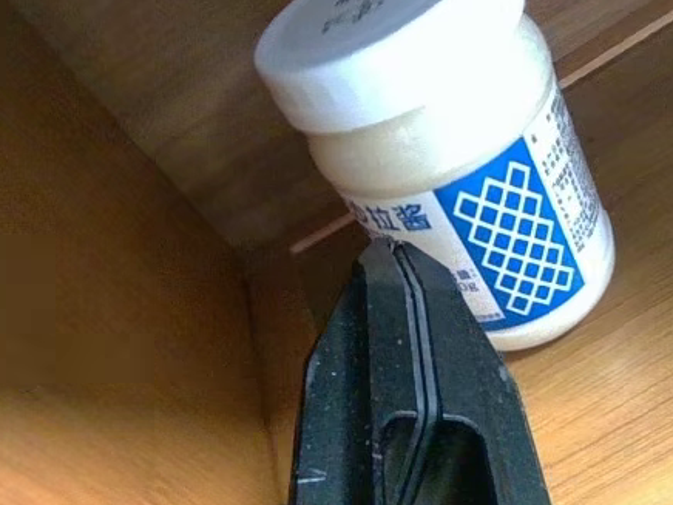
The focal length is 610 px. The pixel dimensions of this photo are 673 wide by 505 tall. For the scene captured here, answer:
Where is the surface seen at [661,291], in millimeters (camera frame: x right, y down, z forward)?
(91, 11, 169)

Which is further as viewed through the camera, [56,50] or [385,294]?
[56,50]

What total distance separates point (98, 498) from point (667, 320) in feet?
0.473

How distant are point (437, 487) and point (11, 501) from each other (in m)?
0.069

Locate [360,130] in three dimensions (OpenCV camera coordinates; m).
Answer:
(0.005, -0.025, 0.122)

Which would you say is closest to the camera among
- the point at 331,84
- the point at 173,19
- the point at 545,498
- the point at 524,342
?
the point at 545,498

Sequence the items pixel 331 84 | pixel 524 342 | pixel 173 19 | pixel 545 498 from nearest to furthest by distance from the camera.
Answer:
1. pixel 545 498
2. pixel 331 84
3. pixel 524 342
4. pixel 173 19

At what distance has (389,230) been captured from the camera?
139 mm

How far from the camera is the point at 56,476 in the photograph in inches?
4.36

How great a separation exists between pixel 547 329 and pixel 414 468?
97mm

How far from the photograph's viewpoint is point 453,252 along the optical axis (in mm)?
139

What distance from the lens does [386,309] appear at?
0.084 metres

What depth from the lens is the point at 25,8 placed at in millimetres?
203

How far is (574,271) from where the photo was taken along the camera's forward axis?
153 mm

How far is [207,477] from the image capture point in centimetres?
15.7

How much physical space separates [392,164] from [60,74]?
0.141m

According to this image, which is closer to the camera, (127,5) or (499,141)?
(499,141)

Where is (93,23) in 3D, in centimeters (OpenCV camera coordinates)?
(-8.5, -8.0, 21.0)

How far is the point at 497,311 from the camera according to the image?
0.152 meters

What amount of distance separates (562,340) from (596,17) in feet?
0.496

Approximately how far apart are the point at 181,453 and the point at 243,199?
133 mm

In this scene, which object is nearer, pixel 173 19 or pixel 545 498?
pixel 545 498

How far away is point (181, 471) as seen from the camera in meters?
0.148
